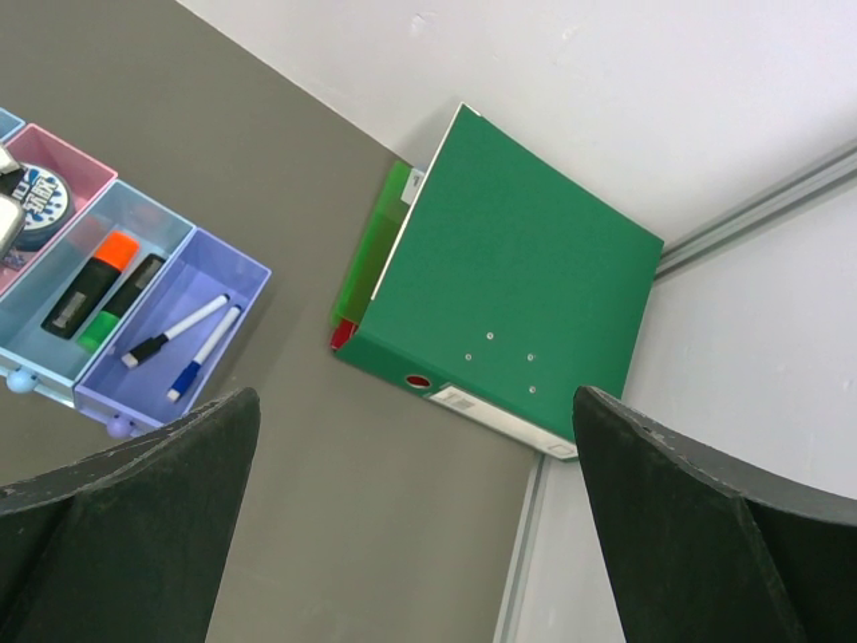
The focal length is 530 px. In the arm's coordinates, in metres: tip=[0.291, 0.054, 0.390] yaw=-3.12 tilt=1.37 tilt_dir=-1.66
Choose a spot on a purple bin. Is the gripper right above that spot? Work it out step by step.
Purple bin: pixel (243, 279)
Going straight down, the gripper lands at: (206, 525)
Gap right in the picture ≈ -0.012 m (as if seen from straight overhead; perspective puts the point's pixel right of the landing spot)
Gap up in the picture ≈ 0.215 m
Picture right, in the arm's axes = (cos(yaw), sin(yaw)) = (cos(-3.12), sin(-3.12)) = (-1.000, -0.022)
Picture up, in the arm's axes = (-sin(yaw), cos(yaw)) = (0.022, -1.000)
Move = gap right × picture right + gap up × picture up = -0.012 × (-1.000, -0.022) + 0.215 × (0.022, -1.000) = (0.017, -0.215) m
Goal = tip + move = (0.291, 0.054) + (0.017, -0.215) = (0.308, -0.161) m
Length of the move = √(0.017² + (-0.215)²) = 0.216 m
Lined up (within 0.02 m)? 0.216 ≥ 0.02, so no
